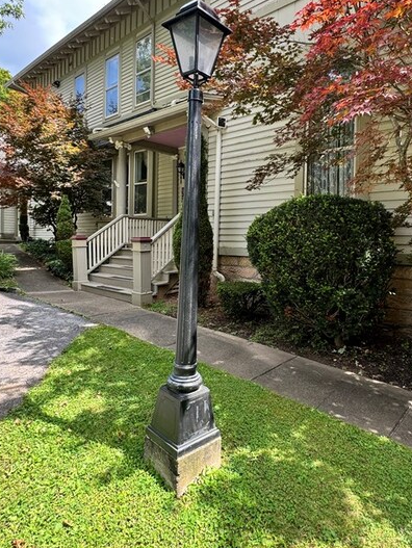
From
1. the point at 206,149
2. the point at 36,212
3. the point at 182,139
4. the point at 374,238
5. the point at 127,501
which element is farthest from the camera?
the point at 36,212

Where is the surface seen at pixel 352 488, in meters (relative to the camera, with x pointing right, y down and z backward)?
(0.95, 1.36, -2.27)

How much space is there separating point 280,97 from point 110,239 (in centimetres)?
544

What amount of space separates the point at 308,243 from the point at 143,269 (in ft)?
12.0

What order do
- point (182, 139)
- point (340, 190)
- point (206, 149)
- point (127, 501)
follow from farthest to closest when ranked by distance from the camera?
point (182, 139)
point (206, 149)
point (340, 190)
point (127, 501)

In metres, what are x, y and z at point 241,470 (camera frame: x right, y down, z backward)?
(0.26, 1.30, -2.43)

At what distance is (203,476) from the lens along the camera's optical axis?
2.37 metres

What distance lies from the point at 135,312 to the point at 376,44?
513cm

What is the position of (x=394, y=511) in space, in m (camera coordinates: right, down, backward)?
(1.13, 1.40, -2.10)

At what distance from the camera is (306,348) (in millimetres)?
4561

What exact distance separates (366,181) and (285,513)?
3602mm

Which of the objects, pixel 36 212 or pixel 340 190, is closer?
pixel 340 190

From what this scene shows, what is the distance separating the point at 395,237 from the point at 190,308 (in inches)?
146

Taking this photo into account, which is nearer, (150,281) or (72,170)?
(150,281)

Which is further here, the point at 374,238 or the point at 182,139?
the point at 182,139

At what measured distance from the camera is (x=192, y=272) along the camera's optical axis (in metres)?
2.31

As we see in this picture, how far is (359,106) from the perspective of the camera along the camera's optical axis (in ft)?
9.65

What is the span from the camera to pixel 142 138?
337 inches

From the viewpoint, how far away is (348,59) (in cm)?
382

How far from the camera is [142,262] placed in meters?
6.80

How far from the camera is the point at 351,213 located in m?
4.01

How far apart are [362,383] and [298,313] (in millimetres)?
1149

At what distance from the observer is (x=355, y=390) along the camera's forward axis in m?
3.50
